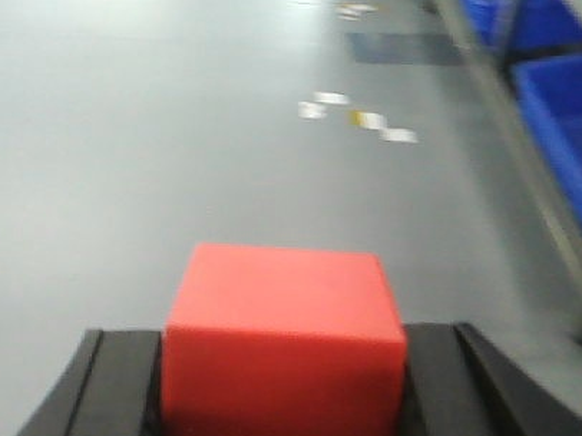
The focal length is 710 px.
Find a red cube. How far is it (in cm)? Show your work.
Pixel: (285, 340)
Opposite edges: (162, 383), (398, 398)
Size in pixels = √((398 − 162)² + (398 − 383)²) = 236 px
Actual size ≈ 3.6 cm
Depth = focal length × actual size / size in pixels = 710 × 3.6 / 236 = 10.8 cm
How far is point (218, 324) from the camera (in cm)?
10.5
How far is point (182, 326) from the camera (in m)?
0.105
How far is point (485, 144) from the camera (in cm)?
182.4
